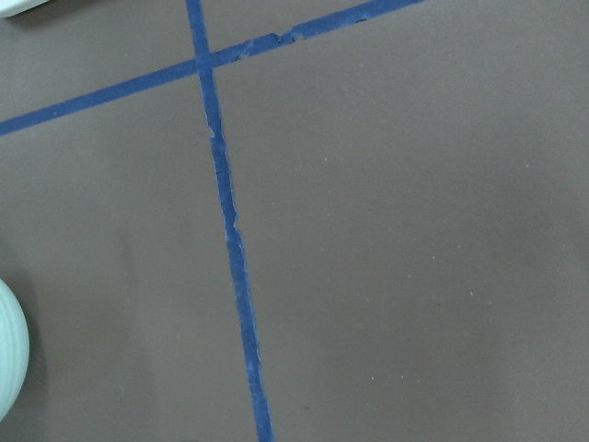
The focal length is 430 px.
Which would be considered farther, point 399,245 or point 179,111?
point 179,111

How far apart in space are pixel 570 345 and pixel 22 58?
38.7 cm

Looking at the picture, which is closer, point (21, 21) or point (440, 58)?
point (440, 58)

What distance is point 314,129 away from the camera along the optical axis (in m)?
0.246

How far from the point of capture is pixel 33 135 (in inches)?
11.70

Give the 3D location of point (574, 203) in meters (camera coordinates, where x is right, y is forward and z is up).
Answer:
(0.139, 0.211, 0.008)

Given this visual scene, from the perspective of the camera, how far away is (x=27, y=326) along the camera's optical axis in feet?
0.954

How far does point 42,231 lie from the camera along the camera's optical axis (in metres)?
0.291

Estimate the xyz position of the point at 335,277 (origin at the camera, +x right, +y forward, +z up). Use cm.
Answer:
(2.2, 23.9, -3.3)

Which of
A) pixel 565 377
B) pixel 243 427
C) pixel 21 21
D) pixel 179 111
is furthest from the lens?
pixel 21 21

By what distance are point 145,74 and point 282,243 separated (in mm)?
144

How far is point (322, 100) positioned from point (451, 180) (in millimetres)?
85

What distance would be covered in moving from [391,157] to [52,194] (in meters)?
0.226

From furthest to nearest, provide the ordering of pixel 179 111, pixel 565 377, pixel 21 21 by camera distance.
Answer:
pixel 21 21 > pixel 179 111 > pixel 565 377

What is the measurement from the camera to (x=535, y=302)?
0.700ft

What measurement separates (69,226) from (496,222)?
10.39 inches

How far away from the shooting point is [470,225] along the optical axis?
22.3 centimetres

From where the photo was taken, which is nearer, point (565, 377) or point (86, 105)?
point (565, 377)

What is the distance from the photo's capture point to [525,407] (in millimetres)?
212

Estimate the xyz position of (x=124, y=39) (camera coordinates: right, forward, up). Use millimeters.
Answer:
(-113, 281, 120)

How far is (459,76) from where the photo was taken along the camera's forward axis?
0.227 meters

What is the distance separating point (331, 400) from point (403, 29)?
210 millimetres

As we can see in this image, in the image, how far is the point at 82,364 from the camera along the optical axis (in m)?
0.278
